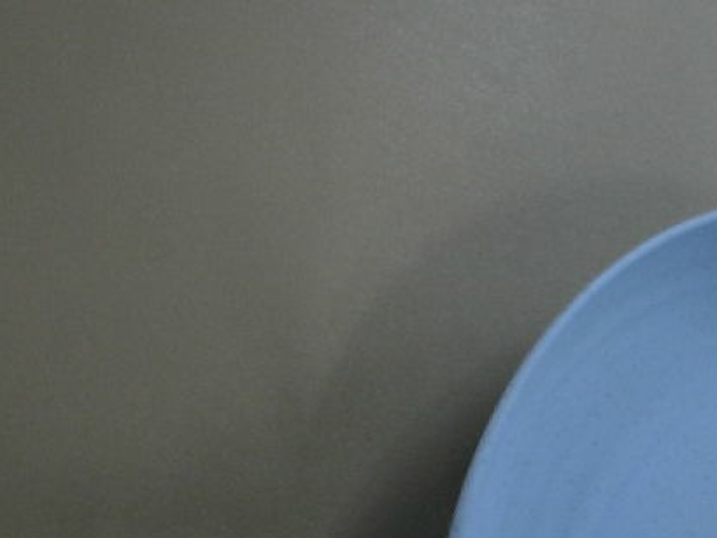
[request] Which is farther from the spot the photo was taken from, point (586, 20) or point (442, 382)?
[reply] Point (586, 20).
[request] Distance of point (358, 135) relative to point (398, 67) (centimeters)?
[reply] 2.7 cm.
[request] Which is farther from the spot the photo was taken from, point (358, 135) or point (163, 393)?
[reply] Point (358, 135).
[request] Compare the depth of point (688, 99) and point (330, 100). Which is farther?
[reply] Point (688, 99).
[request] From the camera, how far is point (398, 67) (centimeters)?
[reply] 23.7 cm.
[request] Could you tell me how far apart point (442, 382) and point (330, 100) really are (centimeters)?
[reply] 8.4 cm.
